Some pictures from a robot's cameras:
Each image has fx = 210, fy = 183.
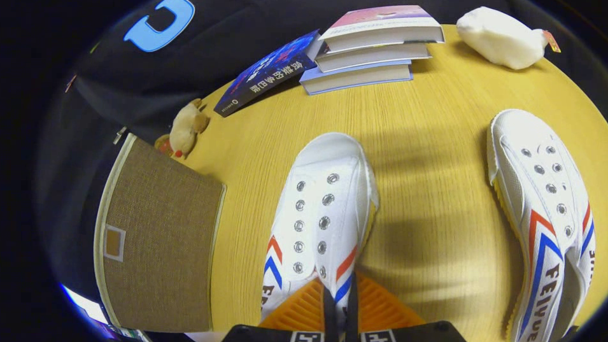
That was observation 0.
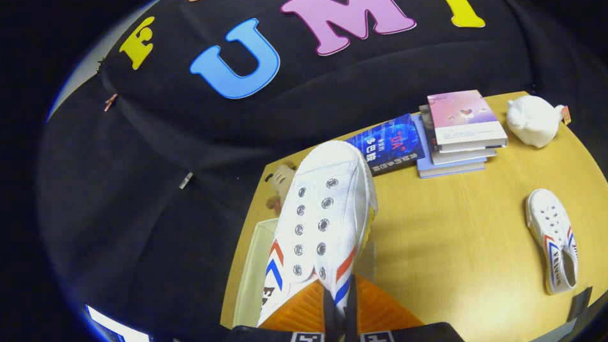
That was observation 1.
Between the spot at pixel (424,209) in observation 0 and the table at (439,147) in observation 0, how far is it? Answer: about 74 millimeters
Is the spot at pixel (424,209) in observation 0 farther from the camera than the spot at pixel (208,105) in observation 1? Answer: no
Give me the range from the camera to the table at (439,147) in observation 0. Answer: about 170 millimeters
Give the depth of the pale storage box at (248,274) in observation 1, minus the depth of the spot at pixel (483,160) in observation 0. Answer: 199 millimeters
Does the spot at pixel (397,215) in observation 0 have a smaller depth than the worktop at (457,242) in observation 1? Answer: yes
